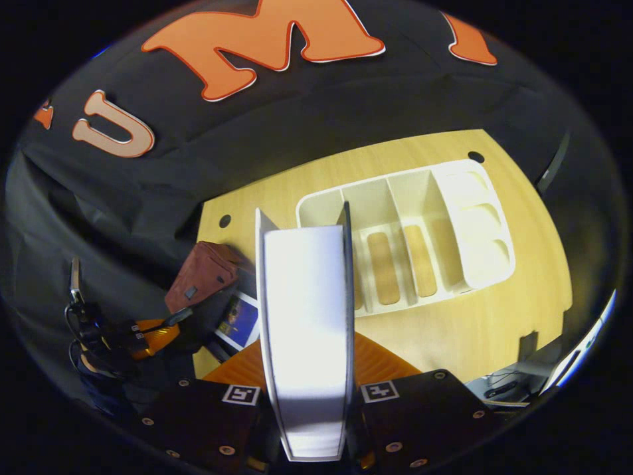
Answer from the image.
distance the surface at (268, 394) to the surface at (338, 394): 3 cm
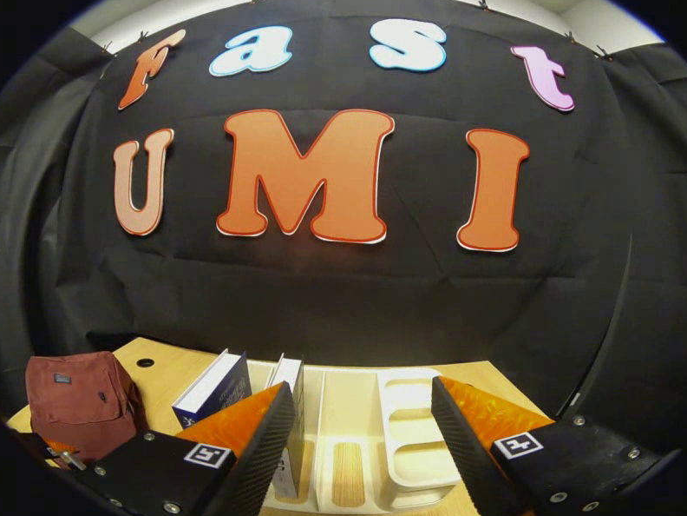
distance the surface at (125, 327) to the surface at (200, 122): 71 cm
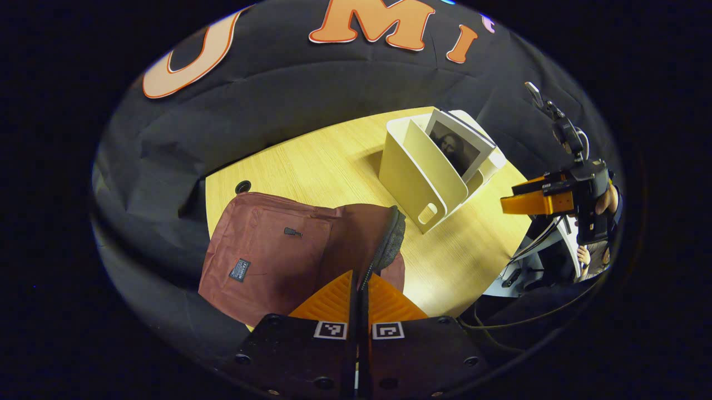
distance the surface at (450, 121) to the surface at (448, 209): 25 cm
